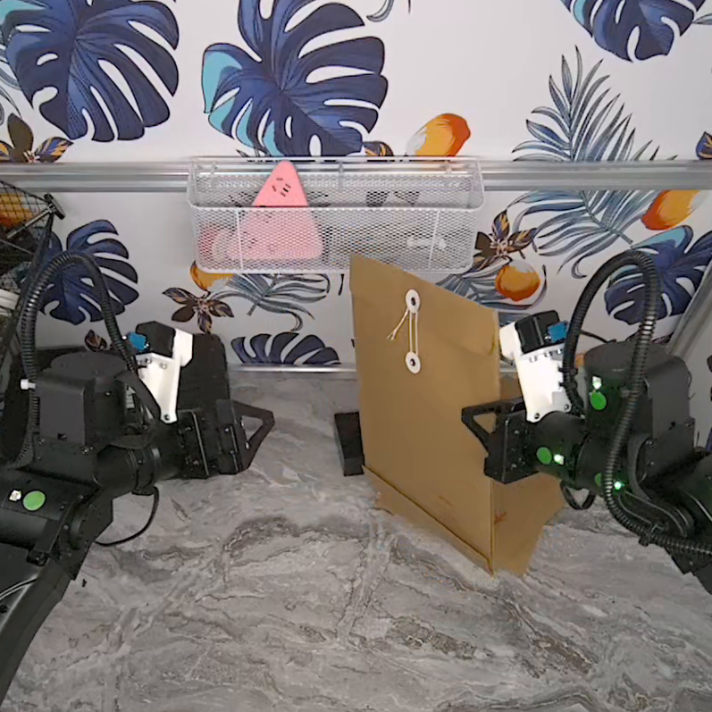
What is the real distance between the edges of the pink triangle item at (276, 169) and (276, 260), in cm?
12.0
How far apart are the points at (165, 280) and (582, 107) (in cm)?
67.0
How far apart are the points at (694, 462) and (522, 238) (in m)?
0.65
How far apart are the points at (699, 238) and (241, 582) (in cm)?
89.7
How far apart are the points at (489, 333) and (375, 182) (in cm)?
43.3
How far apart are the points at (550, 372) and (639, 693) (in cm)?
53.1
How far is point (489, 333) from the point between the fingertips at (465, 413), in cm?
10.6
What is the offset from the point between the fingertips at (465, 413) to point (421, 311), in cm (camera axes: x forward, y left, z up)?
0.3, 4.6, 10.6
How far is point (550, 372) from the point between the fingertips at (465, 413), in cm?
12.0
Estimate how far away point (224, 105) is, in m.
0.89
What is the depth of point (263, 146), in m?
0.94
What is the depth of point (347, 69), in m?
0.86
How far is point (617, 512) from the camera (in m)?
0.49
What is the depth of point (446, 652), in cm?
91.1
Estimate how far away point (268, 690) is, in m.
0.87
